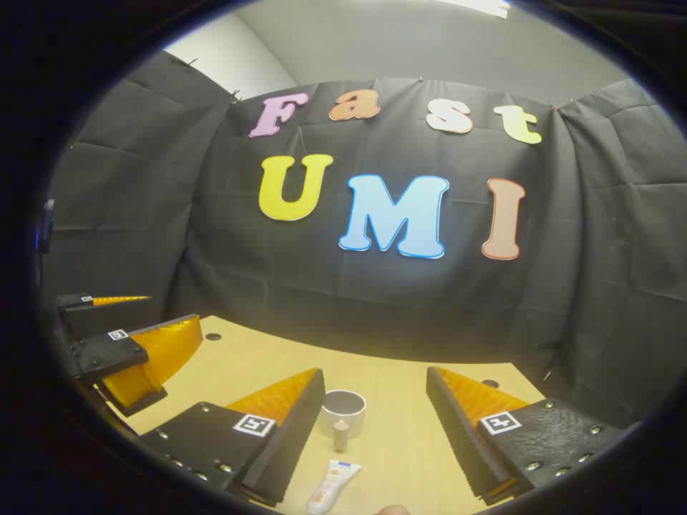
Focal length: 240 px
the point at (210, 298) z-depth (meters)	0.864
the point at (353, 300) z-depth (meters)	0.752
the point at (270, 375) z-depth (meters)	0.474
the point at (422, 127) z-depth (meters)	0.723
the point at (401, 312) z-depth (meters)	0.703
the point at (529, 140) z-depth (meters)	0.584
